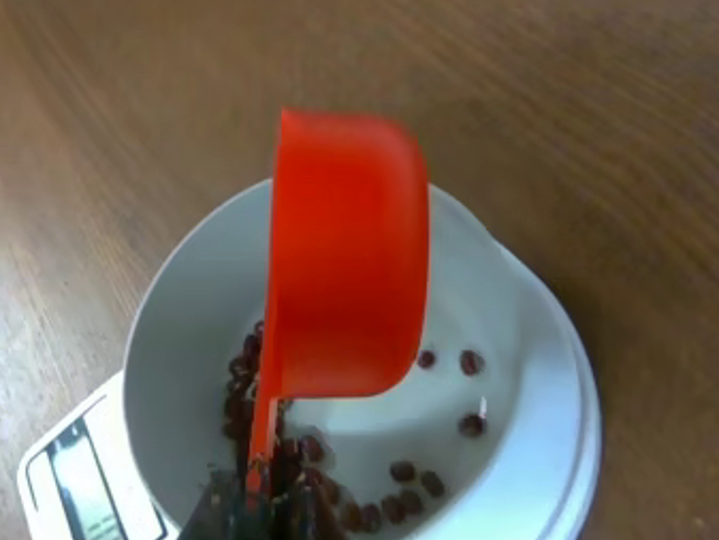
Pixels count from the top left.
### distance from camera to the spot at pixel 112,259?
34.7 cm.

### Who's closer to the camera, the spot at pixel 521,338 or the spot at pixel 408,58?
The spot at pixel 521,338.

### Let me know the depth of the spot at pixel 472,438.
21.4 cm.

